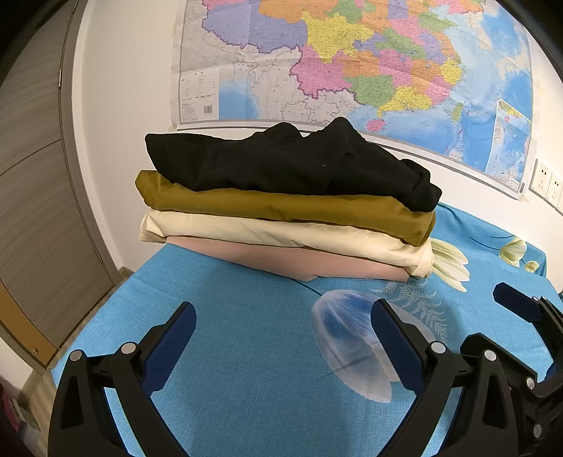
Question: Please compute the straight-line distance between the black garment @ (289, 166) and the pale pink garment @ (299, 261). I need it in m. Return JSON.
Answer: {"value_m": 0.109}

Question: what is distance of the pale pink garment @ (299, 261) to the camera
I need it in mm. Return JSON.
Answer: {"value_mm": 253}

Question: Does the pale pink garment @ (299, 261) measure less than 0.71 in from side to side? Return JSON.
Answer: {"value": false}

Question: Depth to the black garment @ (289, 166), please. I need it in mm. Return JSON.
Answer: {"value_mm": 227}

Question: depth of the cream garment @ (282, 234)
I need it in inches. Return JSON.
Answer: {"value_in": 9.6}

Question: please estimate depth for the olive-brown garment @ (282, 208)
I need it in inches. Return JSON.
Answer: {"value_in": 9.3}

